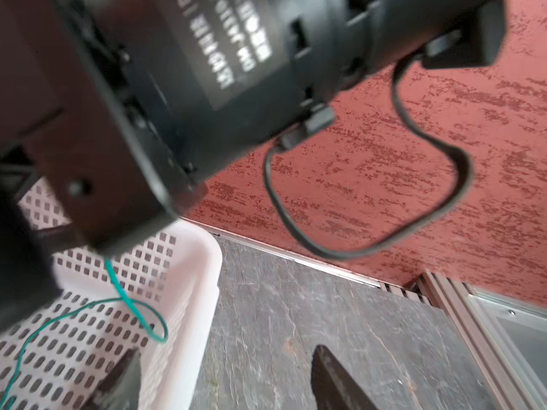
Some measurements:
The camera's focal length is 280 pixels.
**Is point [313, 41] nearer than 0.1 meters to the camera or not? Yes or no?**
yes

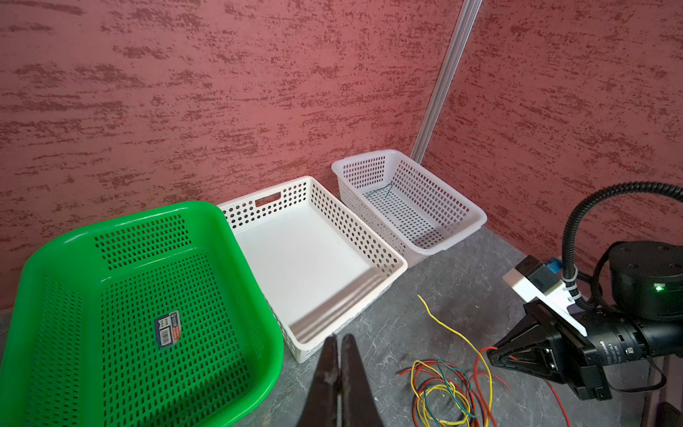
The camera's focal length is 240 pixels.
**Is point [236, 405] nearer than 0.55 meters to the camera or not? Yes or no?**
yes

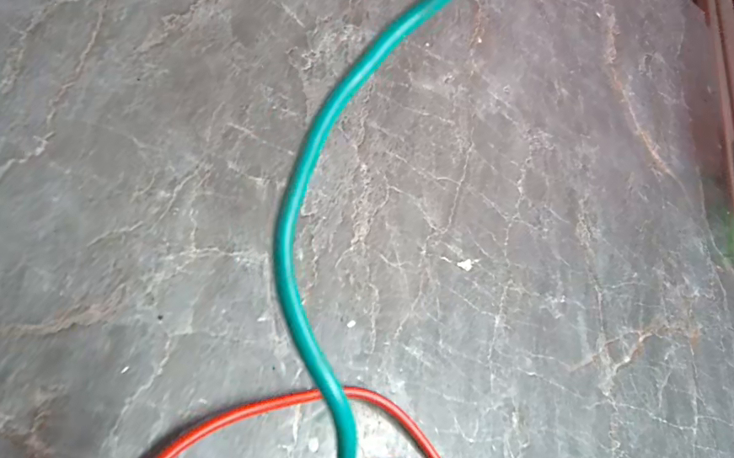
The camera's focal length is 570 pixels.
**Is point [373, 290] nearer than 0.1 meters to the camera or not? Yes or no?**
no

